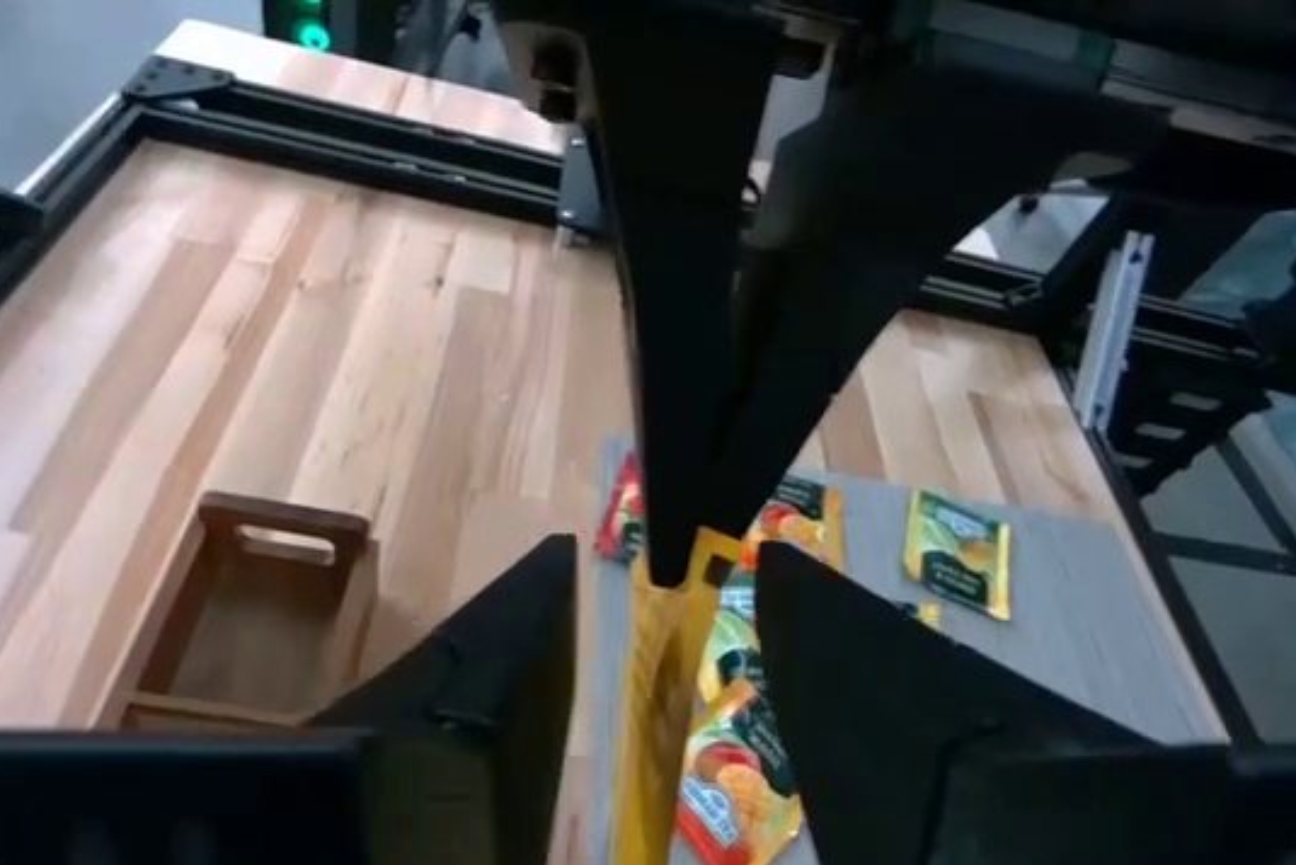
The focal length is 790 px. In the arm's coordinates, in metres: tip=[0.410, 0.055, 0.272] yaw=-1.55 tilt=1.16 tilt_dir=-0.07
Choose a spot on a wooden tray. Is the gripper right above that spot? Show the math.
Wooden tray: at (257, 633)
Spot straight below the gripper: (662, 627)
Error right in the picture ≈ -0.122 m
Error up in the picture ≈ 0.126 m
Picture right, in the arm's axes = (cos(yaw), sin(yaw)) = (cos(-1.55), sin(-1.55)) = (0.021, -1.000)
Picture up, in the arm's axes = (-sin(yaw), cos(yaw)) = (1.000, 0.021)
Move = error right * picture right + error up * picture up = -0.122 * (0.021, -1.000) + 0.126 * (1.000, 0.021) = (0.123, 0.125) m
Goal = tip + move = (0.410, 0.055) + (0.123, 0.125) = (0.533, 0.180) m
Distance to move = sqrt(0.123^2 + 0.125^2) = 0.175 m
Lined up (within 0.02 m)? 0.175 >= 0.02, so no
